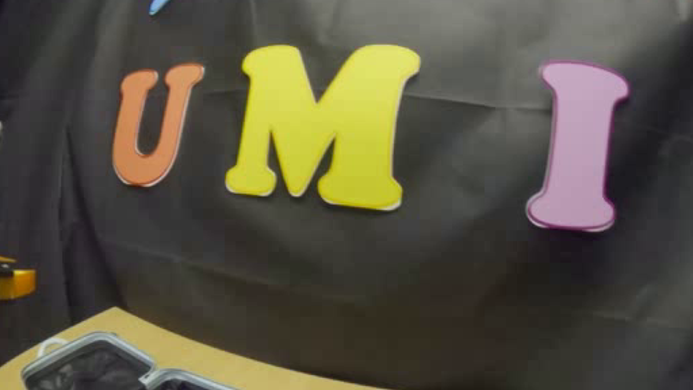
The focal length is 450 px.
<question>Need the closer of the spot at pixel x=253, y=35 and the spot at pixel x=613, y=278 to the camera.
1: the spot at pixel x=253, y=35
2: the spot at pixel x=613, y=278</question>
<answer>2</answer>
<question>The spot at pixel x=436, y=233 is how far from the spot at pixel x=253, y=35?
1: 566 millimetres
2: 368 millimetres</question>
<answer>1</answer>
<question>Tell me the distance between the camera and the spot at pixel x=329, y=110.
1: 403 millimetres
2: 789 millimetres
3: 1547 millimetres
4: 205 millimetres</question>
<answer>2</answer>
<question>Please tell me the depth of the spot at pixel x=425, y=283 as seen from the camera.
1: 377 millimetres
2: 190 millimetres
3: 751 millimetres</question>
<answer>3</answer>
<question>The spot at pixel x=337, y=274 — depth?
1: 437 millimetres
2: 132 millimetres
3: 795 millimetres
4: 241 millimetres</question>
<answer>3</answer>
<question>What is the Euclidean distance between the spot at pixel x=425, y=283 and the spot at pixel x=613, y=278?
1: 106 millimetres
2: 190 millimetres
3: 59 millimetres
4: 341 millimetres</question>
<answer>4</answer>
